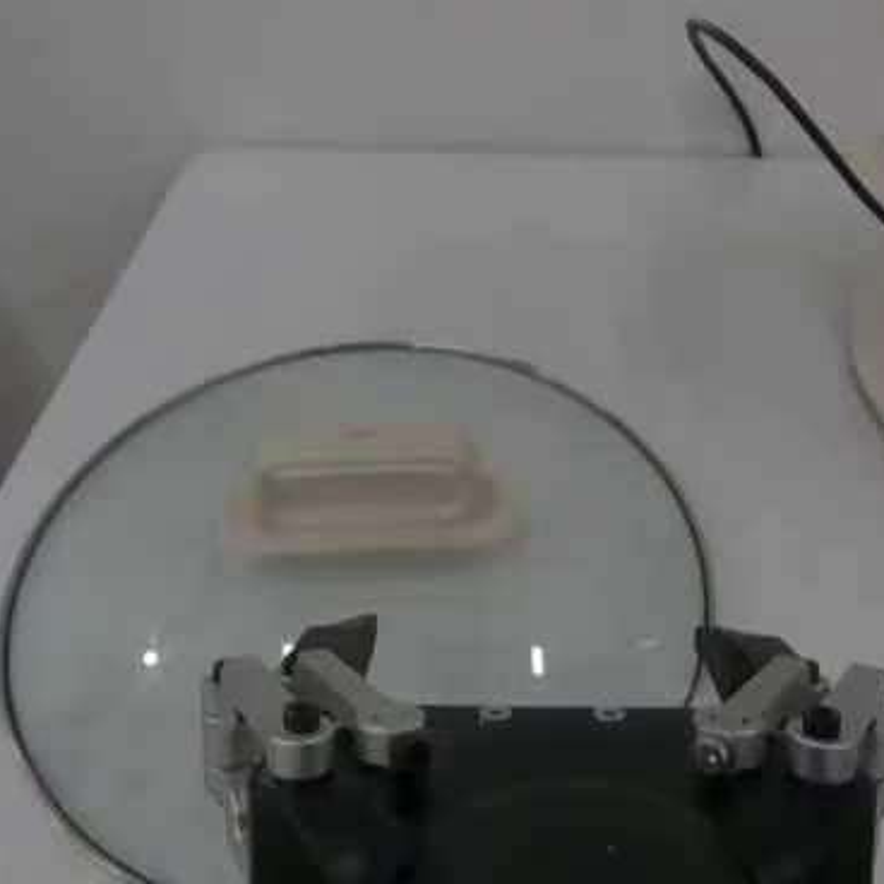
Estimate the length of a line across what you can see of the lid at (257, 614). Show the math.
True size ≈ 29.0 cm
Edges: (3, 713), (657, 460)
Size in the image = √((657 - 3)² + (713 - 460)²) = 701 px
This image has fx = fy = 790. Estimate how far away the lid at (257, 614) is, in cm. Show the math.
Depth = focal length × true size / size in the image = 790 × 29.0 / 701 = 32.7 cm
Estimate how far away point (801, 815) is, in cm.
13.6
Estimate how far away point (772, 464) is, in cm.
40.1
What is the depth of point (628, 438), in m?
0.401
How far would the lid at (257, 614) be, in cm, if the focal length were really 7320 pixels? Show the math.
Depth = focal length × true size / size in the image = 7320 × 29.0 / 701 = 302.8 cm
